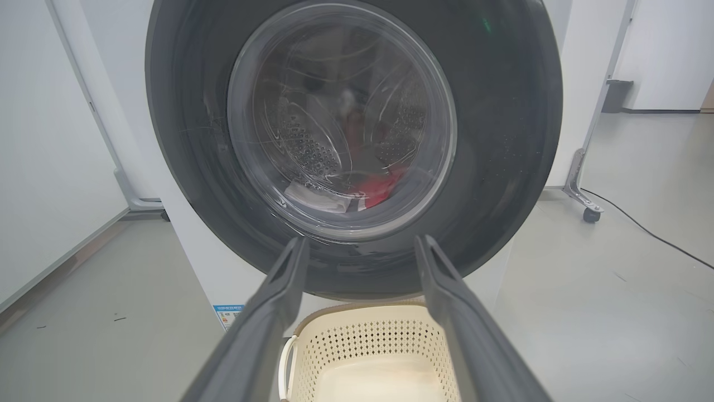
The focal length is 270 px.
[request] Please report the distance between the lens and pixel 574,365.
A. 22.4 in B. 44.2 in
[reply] A.
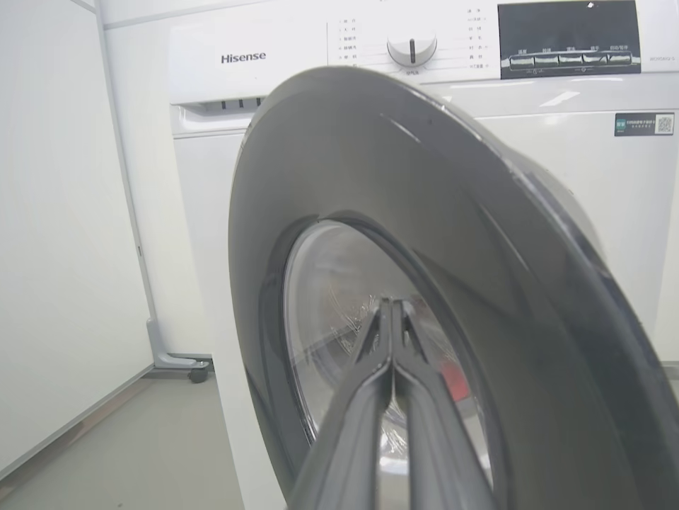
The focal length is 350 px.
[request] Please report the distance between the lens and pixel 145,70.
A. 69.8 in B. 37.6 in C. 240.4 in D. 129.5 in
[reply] B.
